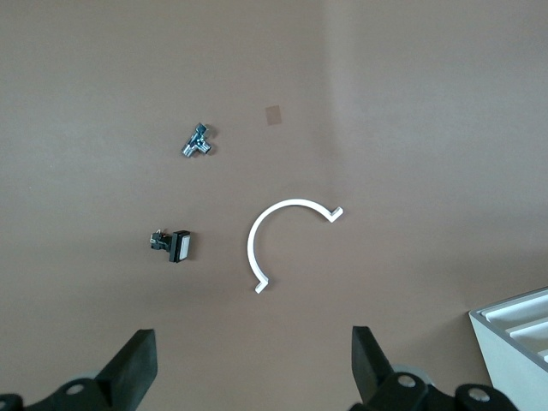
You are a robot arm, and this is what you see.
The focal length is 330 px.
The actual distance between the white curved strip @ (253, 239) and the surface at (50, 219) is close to 36.1 centimeters.
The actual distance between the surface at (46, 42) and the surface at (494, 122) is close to 75.1 centimeters.
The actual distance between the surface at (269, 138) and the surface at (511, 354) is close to 48.1 centimeters.
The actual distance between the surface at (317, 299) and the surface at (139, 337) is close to 46.7 centimeters.
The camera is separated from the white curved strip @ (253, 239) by 55.9 centimeters.
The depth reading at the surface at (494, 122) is 53.5 centimeters.
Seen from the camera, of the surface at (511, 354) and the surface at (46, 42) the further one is the surface at (46, 42).
